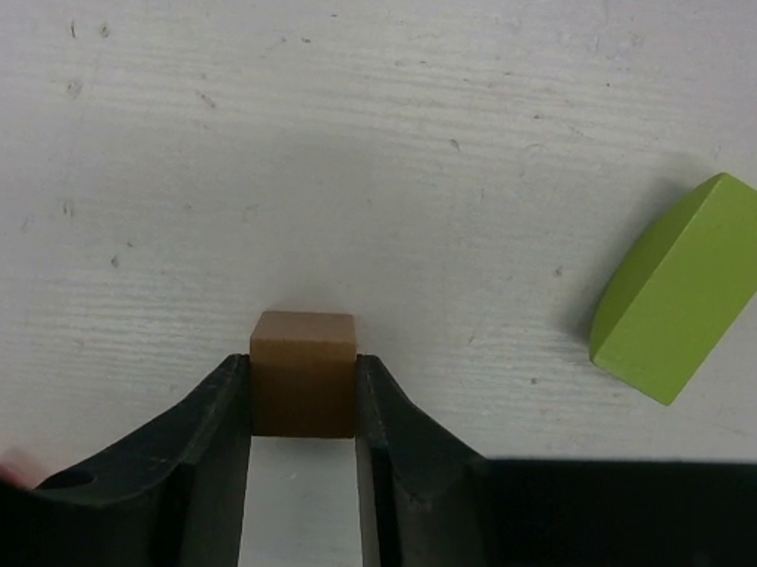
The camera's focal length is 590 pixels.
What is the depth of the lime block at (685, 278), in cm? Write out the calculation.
Real span: about 5.3 cm
Edges: (613, 375), (753, 190)
Span in the image = sqrt((753 - 613)^2 + (375 - 190)^2) = 232 px
Distance from the camera = focal length * real span / span in the image = 590 * 5.3 / 232 = 13.5 cm
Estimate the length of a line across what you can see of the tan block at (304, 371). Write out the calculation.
Real span: about 3.2 cm
Edges: (304, 312), (304, 436)
Span in the image = 436 - 312 = 124 px
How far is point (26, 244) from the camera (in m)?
0.16
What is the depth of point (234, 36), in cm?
14.4
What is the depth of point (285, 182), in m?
0.15
